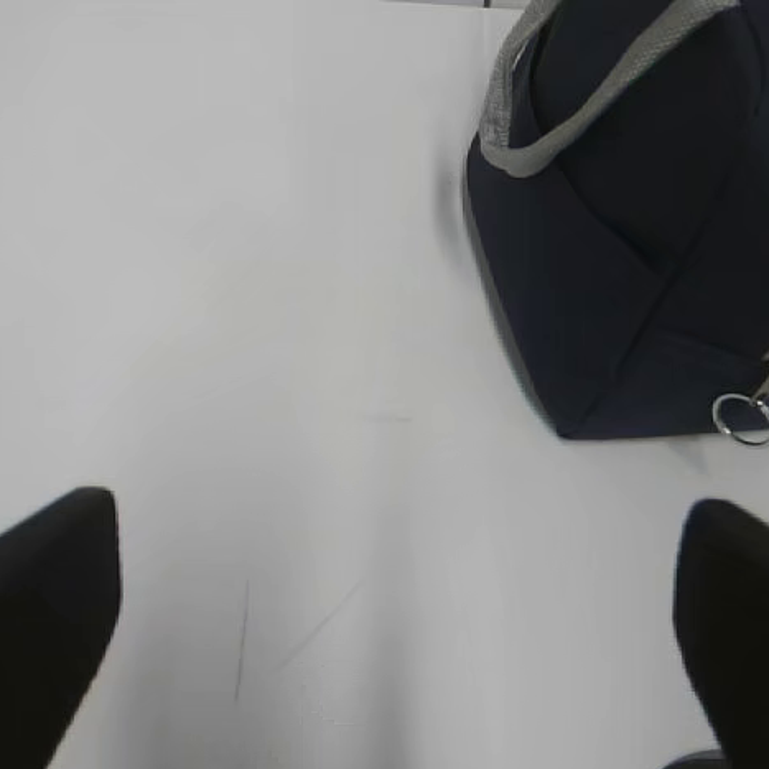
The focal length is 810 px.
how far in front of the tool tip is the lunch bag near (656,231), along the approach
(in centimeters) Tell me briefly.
Estimated 23.0 cm.

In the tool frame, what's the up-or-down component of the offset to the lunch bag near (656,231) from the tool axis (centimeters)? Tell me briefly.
Roughly 0.6 cm up.

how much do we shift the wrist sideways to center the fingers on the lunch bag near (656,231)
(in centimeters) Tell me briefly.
10.4 cm right, approximately.

